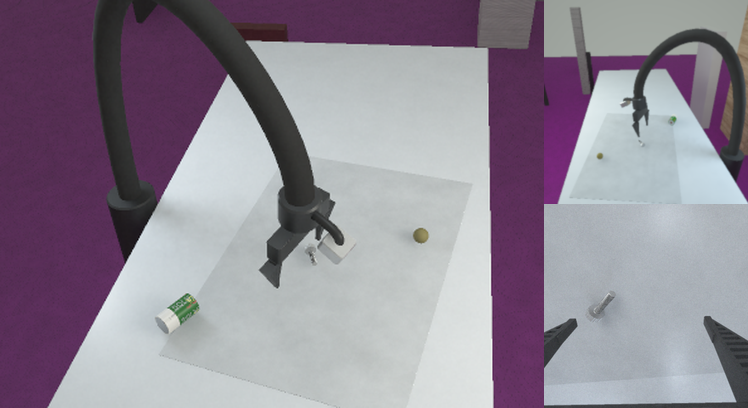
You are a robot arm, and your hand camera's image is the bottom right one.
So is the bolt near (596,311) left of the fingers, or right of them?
left
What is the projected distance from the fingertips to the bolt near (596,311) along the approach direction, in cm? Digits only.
3.4
